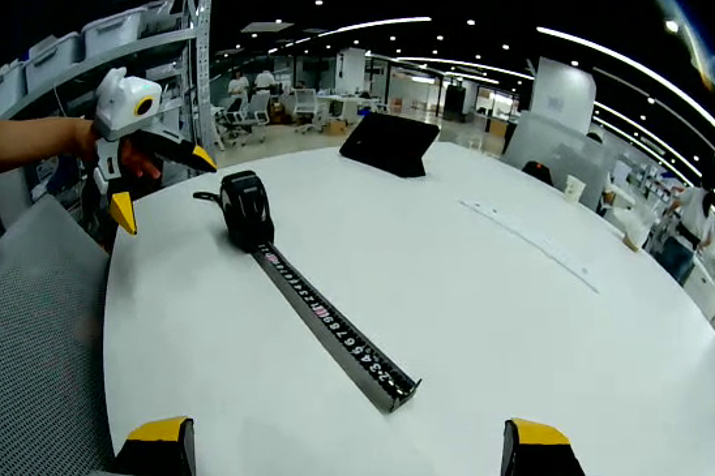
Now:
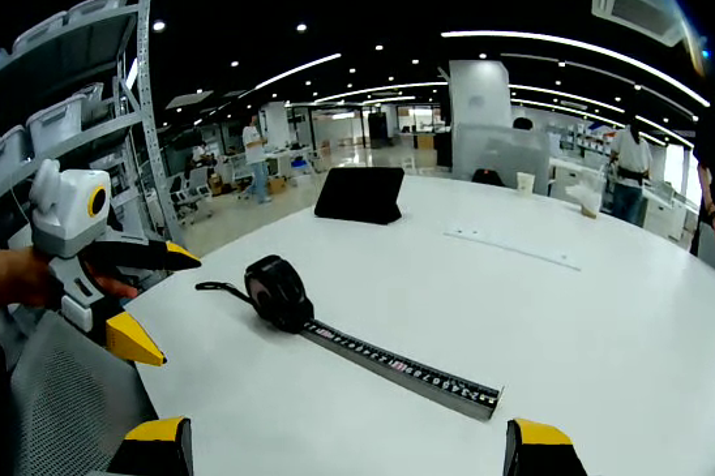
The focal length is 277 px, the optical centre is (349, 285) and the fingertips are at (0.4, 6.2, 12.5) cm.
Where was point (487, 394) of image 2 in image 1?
[399, 381]
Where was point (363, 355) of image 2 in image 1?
[294, 289]
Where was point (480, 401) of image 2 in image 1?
[387, 385]
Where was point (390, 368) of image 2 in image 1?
[312, 311]
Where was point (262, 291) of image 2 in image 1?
[227, 202]
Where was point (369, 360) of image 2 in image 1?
[297, 296]
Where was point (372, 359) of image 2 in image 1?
[300, 296]
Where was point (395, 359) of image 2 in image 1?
[322, 303]
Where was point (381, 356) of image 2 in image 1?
[310, 295]
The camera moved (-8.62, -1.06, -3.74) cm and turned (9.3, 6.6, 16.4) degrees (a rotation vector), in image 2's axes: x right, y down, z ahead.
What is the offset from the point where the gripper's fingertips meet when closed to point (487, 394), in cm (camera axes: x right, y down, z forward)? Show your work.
Match in image 1: (399, 381)
Lens distortion: too large to triangulate
Depth by eye ~ 21.1 cm
Right of the camera ~ 12.3 cm
Down from the camera ~ 9.8 cm
From the fingertips = (right, down, depth) - fingertips = (12.3, 9.8, 21.1) - (0.4, 6.2, 12.5) = (11.9, 3.6, 8.6) cm
Is that point where the fingertips would close? no
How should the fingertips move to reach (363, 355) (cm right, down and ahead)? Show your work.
Match in image 1: (294, 289)
Lens distortion: small
With the camera's turn undone = (294, 289) rotated by (-9.3, -6.6, -16.4) degrees = (269, 356)
Parallax in x = 269 - 363 = -94 px
Pixels from centre = 269 - 349 = -80 px
Depth = (focal length * move right - pixels from centre * move ahead) / parallax = (277 * (-8.62) - (-80) * (-3.74)) / (-94) = (-2387.74 - 299.2) / (-94) = -2686.94 / (-94) = 28.6 cm
Right of the camera ~ 1.5 cm
Down from the camera ~ 7.4 cm
From the fingertips = (right, down, depth) - fingertips = (1.5, 7.4, 28.6) - (0.4, 6.2, 12.5) = (1.1, 1.2, 16.1) cm
Is that point where the fingertips would close? no
